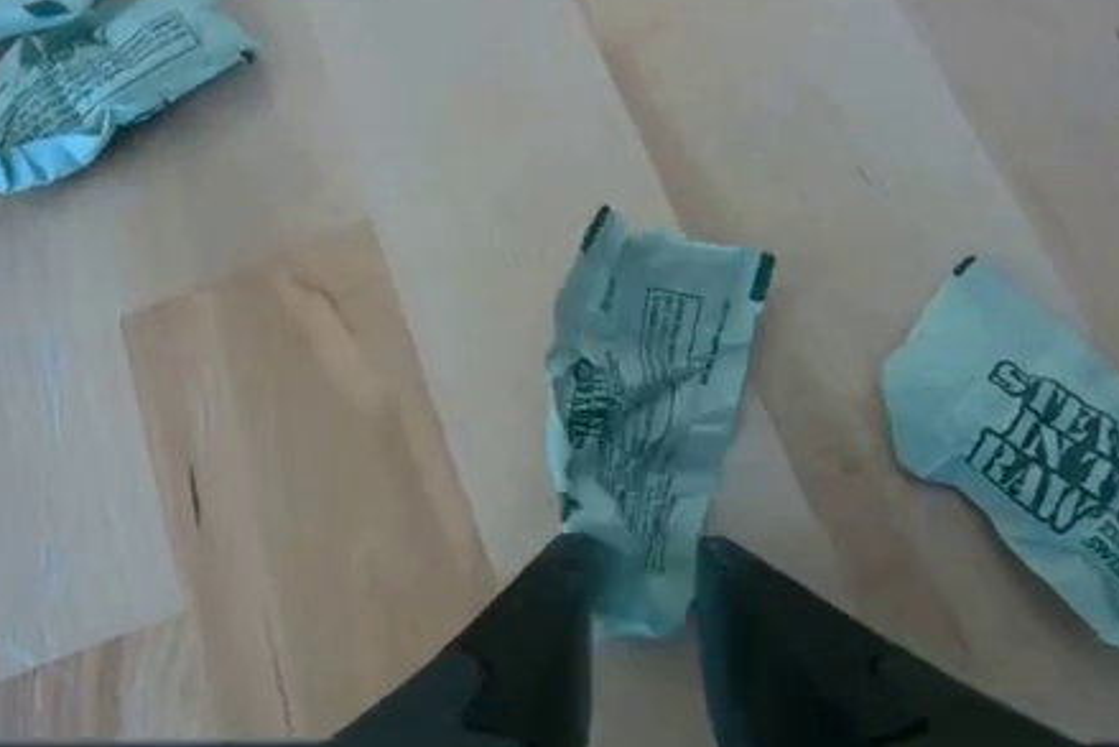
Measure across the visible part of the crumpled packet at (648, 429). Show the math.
Actual size ≈ 2.4 cm
Edges: (549, 407), (728, 448)
Apparent size = √((728 − 549)² + (448 − 407)²) = 184 px
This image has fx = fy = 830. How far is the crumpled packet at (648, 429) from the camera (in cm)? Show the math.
Distance = focal length × actual size / apparent size = 830 × 2.4 / 184 = 10.8 cm
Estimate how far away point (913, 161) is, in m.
0.12
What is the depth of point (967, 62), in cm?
12.5
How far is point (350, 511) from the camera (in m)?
0.12
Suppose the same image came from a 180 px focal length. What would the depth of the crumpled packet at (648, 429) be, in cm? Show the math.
Distance = focal length × actual size / apparent size = 180 × 2.4 / 184 = 2.3 cm
